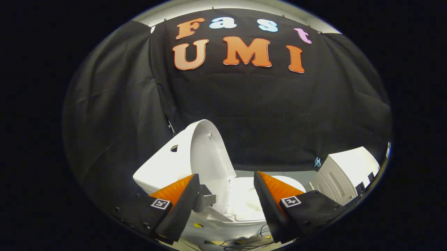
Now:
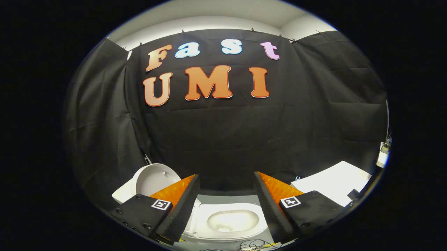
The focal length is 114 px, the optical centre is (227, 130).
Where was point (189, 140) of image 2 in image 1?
[222, 106]
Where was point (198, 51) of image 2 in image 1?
[235, 25]
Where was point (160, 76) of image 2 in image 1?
[194, 43]
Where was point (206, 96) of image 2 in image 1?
[245, 62]
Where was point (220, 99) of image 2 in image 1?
[259, 67]
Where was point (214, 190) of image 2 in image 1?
[238, 162]
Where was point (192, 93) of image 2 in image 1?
[230, 58]
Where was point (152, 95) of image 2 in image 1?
[184, 60]
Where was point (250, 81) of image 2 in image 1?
[288, 57]
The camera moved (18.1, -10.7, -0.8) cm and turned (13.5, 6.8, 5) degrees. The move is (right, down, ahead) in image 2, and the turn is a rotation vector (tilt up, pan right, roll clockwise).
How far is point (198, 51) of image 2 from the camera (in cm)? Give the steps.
In image 1: (235, 25)
Lens distortion: too large to triangulate
Depth by eye: about 85.6 cm
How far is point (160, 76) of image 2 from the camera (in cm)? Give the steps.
In image 1: (194, 43)
Lens distortion: too large to triangulate
Depth by eye: about 87.1 cm
